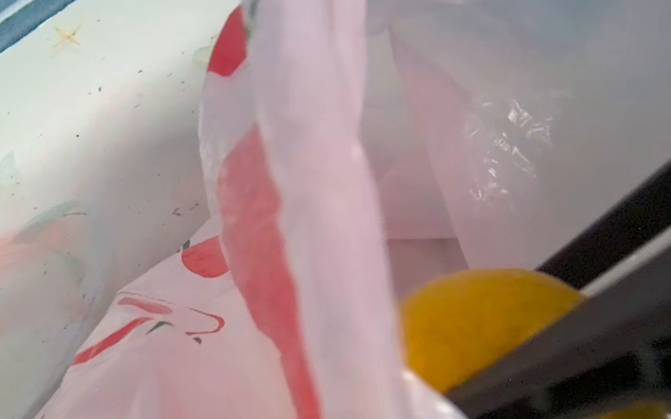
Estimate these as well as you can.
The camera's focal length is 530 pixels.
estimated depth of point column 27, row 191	345 mm
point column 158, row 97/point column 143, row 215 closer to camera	Point column 143, row 215
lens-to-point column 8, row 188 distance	346 mm
